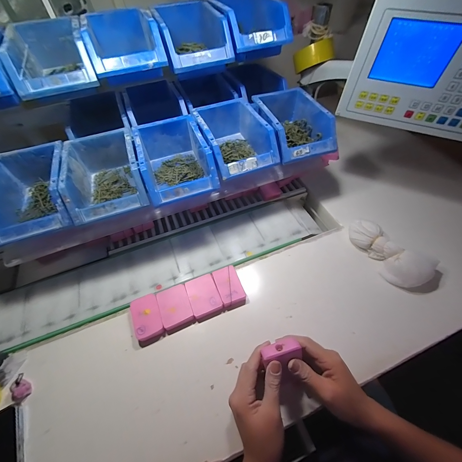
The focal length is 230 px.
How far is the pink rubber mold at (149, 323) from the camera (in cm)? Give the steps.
Edge pixels: (140, 297), (152, 342)
True span ≈ 8.2 cm
Apparent span = √((152 - 140)² + (342 - 297)²) = 47 px
Depth = focal length · true span / apparent span = 230 · 8.2 / 47 = 40.1 cm
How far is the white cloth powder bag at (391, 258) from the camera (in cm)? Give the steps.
Edge pixels: (349, 226), (433, 277)
True span ≈ 20.0 cm
Apparent span = √((433 - 349)² + (277 - 226)²) = 98 px
Depth = focal length · true span / apparent span = 230 · 20.0 / 98 = 46.9 cm
